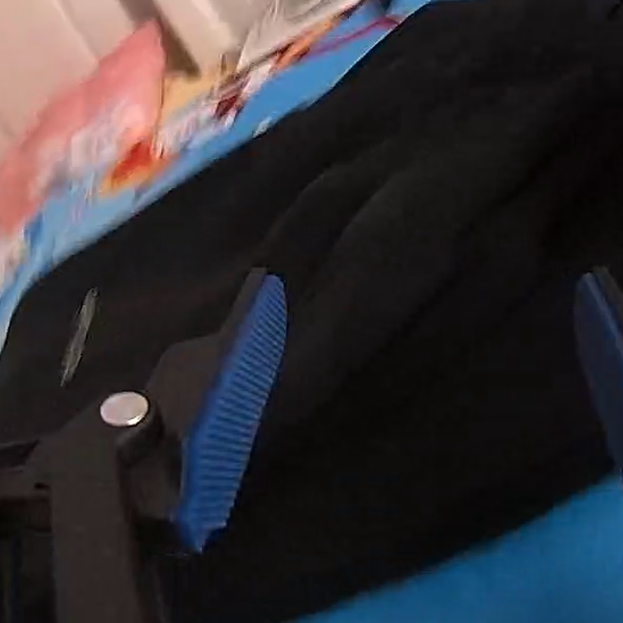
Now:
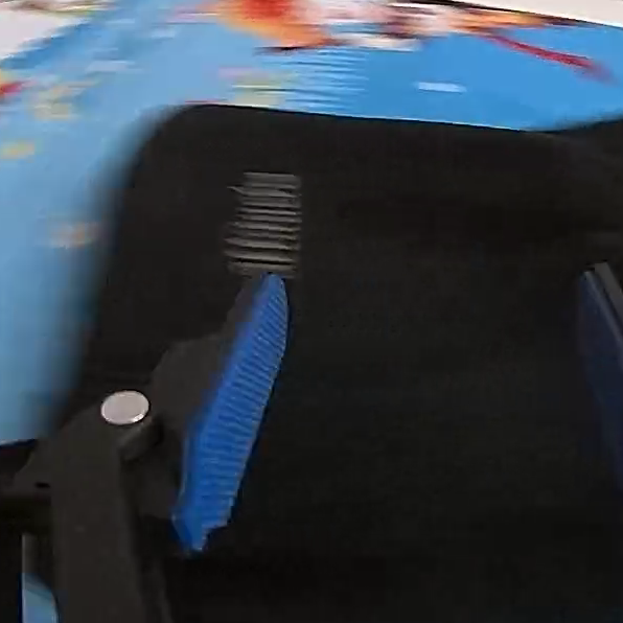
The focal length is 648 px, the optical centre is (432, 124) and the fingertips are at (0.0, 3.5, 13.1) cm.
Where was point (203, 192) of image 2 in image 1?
[67, 321]
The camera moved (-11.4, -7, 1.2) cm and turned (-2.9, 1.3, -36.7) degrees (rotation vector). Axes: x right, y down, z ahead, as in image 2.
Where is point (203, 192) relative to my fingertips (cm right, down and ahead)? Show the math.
Same point in image 1: (67, 321)
Lens distortion: too large to triangulate
Estimated depth ≈ 26.5 cm
Right of the camera ≈ -9.8 cm
Down from the camera ≈ 2.9 cm
Offset = (right, down, depth) − fingertips = (-9.8, 2.9, 26.5) − (0.0, 3.5, 13.1) = (-9.8, -0.6, 13.4) cm
Between the fingers? no
